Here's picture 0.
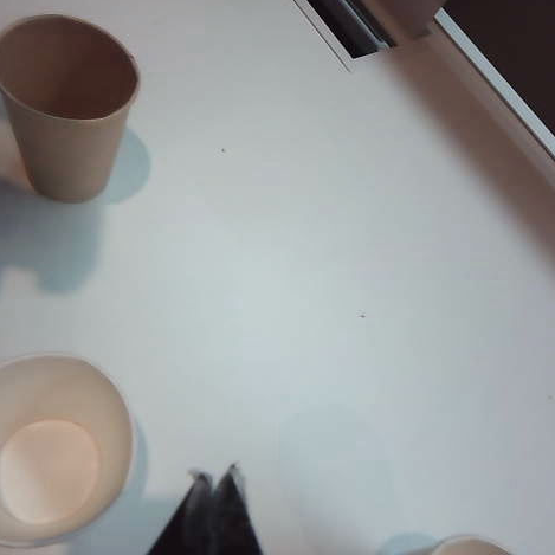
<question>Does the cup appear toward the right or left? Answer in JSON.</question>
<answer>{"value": "left"}</answer>
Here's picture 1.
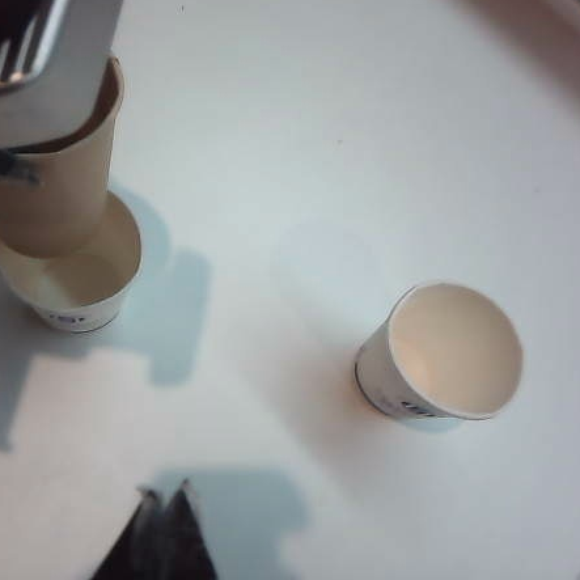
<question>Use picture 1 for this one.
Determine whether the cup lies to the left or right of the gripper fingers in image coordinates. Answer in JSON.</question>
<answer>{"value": "right"}</answer>
